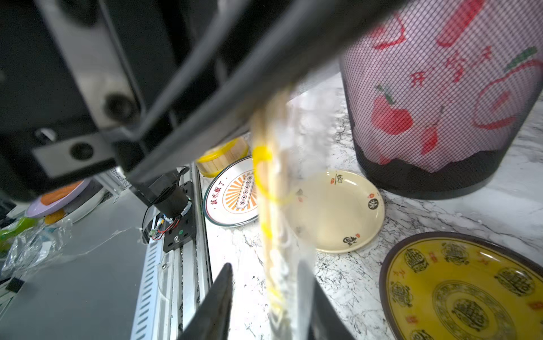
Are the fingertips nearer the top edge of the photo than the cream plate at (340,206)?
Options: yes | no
no

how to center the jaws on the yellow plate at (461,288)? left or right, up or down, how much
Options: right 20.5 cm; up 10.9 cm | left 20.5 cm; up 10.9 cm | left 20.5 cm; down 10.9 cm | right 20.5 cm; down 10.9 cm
right 20.5 cm; down 10.9 cm

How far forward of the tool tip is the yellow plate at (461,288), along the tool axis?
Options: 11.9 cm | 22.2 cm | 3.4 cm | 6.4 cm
6.4 cm

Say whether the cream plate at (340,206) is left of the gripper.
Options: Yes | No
No

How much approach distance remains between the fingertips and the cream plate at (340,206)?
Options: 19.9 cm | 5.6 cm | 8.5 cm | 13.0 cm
19.9 cm

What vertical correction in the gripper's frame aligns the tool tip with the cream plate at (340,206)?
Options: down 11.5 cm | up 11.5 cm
down 11.5 cm

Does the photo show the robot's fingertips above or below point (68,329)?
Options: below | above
above

